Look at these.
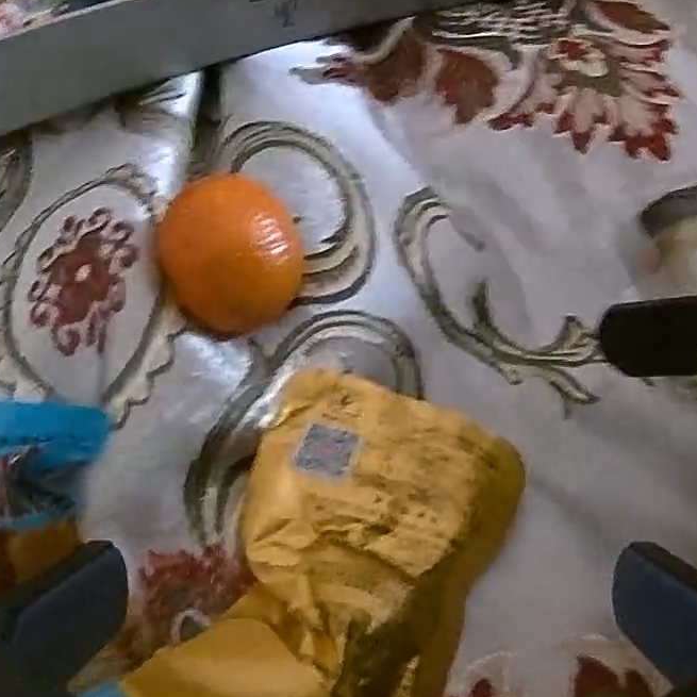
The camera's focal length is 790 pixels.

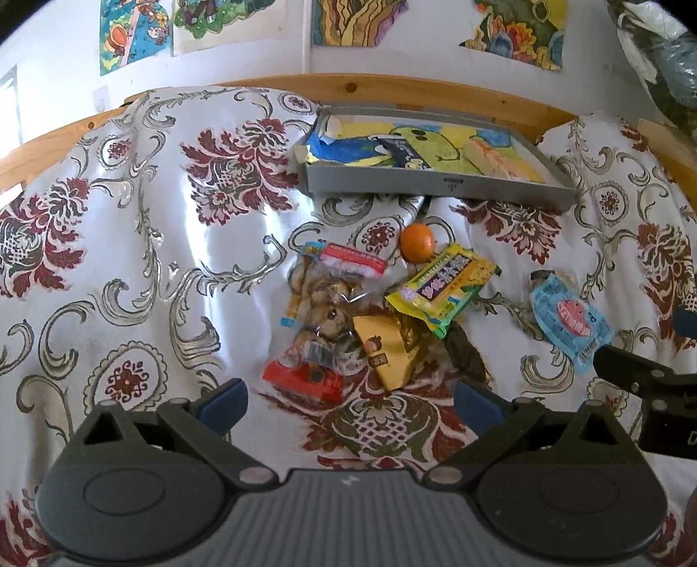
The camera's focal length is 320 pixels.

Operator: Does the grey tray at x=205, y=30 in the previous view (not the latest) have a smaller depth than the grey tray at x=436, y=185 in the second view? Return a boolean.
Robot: True
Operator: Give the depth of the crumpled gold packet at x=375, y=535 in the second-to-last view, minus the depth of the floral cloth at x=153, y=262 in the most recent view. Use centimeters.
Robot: -9.0 cm
